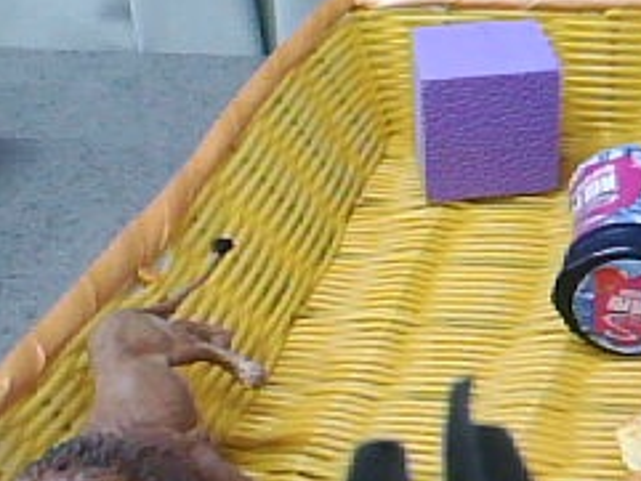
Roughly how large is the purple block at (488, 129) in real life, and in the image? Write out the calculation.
True size ≈ 7.8 cm
Edges: (485, 21), (490, 194)
Size in pixels = √((490 − 485)² + (194 − 21)²) = 173 px
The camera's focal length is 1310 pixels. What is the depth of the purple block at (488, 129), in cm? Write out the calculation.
Depth = focal length × true size ÷ size in pixels = 1310 × 7.8 ÷ 173 = 59.1 cm
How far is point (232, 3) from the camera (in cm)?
79.7
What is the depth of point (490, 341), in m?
0.493
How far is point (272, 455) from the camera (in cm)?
43.5
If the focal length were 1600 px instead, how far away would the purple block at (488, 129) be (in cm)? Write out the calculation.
Depth = focal length × true size ÷ size in pixels = 1600 × 7.8 ÷ 173 = 72.1 cm
